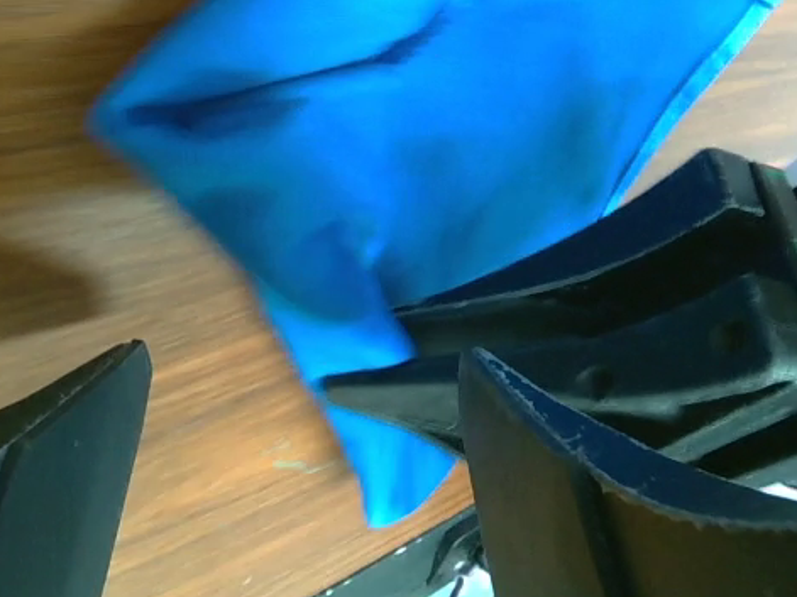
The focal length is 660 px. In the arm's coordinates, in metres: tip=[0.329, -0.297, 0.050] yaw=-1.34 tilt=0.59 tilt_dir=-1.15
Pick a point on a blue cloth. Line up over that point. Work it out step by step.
Blue cloth: pixel (449, 66)
Where the gripper would land: (224, 261)
Gap right in the picture: about 0.068 m
Gap up in the picture: about 0.039 m
Picture right, in the arm's axes = (cos(yaw), sin(yaw)) = (cos(-1.34), sin(-1.34)) = (0.229, -0.973)
Picture up, in the arm's axes = (-sin(yaw), cos(yaw)) = (0.973, 0.229)
Move = gap right * picture right + gap up * picture up = 0.068 * (0.229, -0.973) + 0.039 * (0.973, 0.229) = (0.054, -0.057) m
Goal = tip + move = (0.329, -0.297) + (0.054, -0.057) = (0.383, -0.354) m
Distance to move = sqrt(0.054^2 + (-0.057)^2) = 0.079 m
Lined up to begin with (within 0.02 m)? 0.079 >= 0.02, so no
